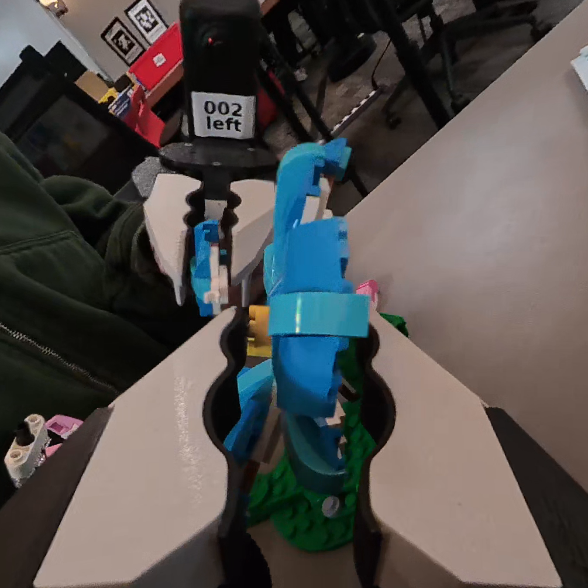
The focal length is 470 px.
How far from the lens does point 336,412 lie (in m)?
0.118

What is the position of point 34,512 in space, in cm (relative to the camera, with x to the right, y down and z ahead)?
(-4.0, 3.5, 7.0)

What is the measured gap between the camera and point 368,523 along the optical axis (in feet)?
0.222

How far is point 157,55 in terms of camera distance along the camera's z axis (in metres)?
2.051

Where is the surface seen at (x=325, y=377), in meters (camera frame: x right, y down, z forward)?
(0.007, 0.020, 0.106)

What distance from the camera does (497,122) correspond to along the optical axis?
30.7 cm

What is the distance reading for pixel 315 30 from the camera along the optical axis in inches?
136.34

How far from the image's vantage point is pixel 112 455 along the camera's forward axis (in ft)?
0.265

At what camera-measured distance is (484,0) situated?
235.3 centimetres

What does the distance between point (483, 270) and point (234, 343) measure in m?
0.147

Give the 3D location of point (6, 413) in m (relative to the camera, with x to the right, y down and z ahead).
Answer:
(-0.193, 0.084, 0.312)

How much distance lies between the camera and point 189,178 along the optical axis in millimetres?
277

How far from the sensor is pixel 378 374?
4.01 inches
